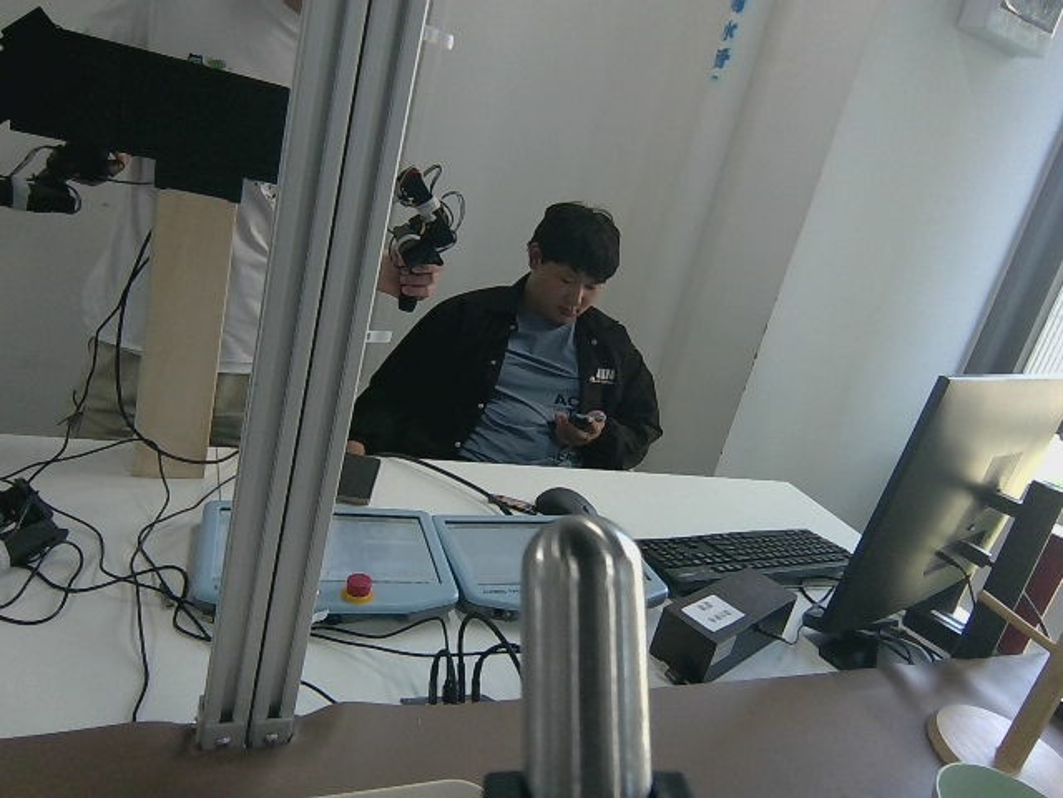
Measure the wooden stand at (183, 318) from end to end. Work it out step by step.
Real size ≈ 35.4 cm
Endpoints: (169, 450), (197, 194)
Apparent size = √((197 - 169)² + (450 - 194)²) = 258 px
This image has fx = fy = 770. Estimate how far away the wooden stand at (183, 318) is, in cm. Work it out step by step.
Distance = focal length · real size / apparent size = 770 · 35.4 / 258 = 105.7 cm
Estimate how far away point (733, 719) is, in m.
0.733
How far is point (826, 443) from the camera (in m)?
2.536
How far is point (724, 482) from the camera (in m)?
1.598
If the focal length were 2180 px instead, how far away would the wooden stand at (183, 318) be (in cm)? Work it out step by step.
Distance = focal length · real size / apparent size = 2180 · 35.4 / 258 = 299.1 cm
